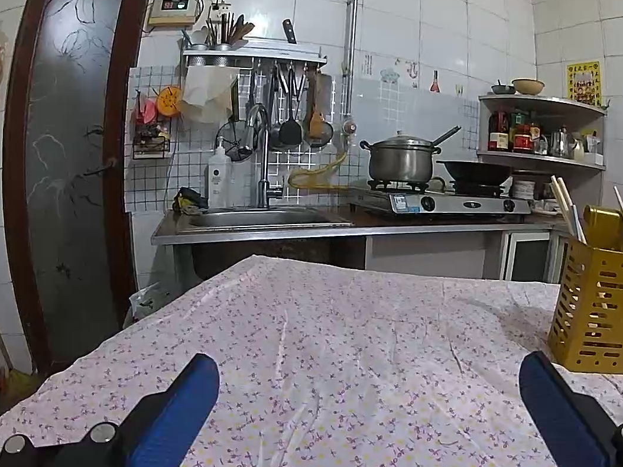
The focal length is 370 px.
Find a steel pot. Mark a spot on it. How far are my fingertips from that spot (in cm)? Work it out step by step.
Where the fingertips would meet: at (365, 351), depth: about 13.1 cm
Steel pot: at (398, 159), depth: about 130.4 cm
Ahead = object depth - fingertip depth = 130.4 - 13.1 = 117.3 cm
Right of the fingertips: about 11.6 cm
Down from the fingertips: about -38.8 cm
Distance = sqrt(ahead^2 + right^2 + down^2) = sqrt(117.3^2 + 11.6^2 + (-38.8)^2) = 124.1 cm
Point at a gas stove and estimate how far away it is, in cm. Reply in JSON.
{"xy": [388, 202], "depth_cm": 119.3}
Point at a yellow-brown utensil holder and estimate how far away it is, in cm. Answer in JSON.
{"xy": [621, 314], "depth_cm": 30.1}
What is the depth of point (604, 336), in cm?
30.9
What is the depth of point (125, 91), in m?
1.120
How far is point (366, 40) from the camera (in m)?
1.515
